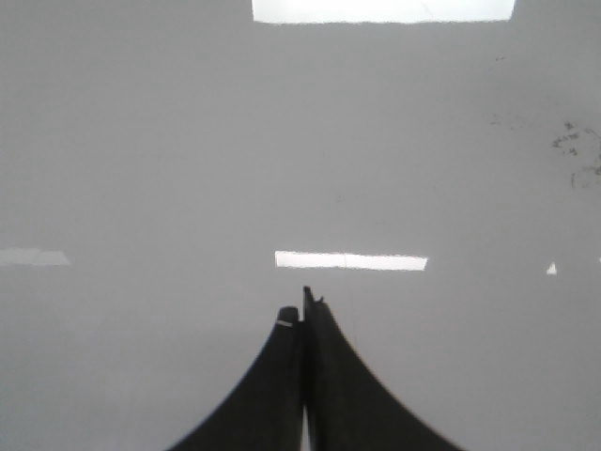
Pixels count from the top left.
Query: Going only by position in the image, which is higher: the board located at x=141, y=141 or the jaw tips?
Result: In the image, the board located at x=141, y=141 appears higher than the jaw tips.
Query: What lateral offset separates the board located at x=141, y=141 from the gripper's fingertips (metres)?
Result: Around 0.137 metres to the left.
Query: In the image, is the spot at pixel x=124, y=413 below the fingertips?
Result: Yes.
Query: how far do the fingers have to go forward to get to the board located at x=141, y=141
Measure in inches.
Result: Something like 11.4 inches.
